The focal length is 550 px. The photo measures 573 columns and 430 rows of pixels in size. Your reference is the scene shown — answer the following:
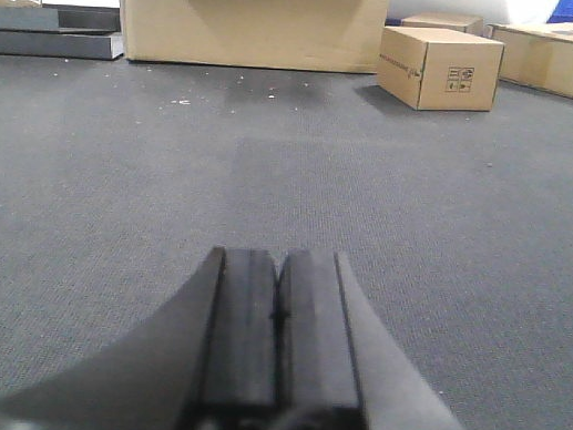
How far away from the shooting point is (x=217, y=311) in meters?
0.10

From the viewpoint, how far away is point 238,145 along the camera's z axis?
58.8 centimetres

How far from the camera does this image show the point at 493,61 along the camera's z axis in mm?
737

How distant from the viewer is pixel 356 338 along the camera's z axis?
0.09 metres

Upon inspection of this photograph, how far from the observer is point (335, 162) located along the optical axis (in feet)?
1.86

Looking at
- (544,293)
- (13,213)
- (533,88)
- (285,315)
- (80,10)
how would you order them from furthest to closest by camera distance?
(80,10), (533,88), (13,213), (544,293), (285,315)

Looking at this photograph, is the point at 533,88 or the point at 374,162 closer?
the point at 374,162

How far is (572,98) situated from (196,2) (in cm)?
61.5

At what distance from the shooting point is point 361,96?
80.0cm

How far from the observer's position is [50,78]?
30.73 inches

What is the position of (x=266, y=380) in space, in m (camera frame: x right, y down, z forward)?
(-0.003, 0.025, 0.084)

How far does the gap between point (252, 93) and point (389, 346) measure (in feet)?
2.35

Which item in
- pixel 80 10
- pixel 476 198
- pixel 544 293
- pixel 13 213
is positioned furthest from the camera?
pixel 80 10

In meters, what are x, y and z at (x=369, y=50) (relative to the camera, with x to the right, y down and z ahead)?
(0.143, -0.283, 0.929)

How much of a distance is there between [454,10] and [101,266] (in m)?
0.91

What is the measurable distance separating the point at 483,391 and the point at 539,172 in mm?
353

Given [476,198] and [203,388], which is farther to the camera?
[476,198]

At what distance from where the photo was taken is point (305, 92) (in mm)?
803

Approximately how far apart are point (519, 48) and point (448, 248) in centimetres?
64.8

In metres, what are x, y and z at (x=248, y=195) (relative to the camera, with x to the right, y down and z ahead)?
(-0.033, -0.017, 0.481)

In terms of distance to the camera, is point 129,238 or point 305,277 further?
point 129,238

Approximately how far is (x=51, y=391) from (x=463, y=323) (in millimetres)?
313

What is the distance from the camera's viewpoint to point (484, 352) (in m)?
0.32
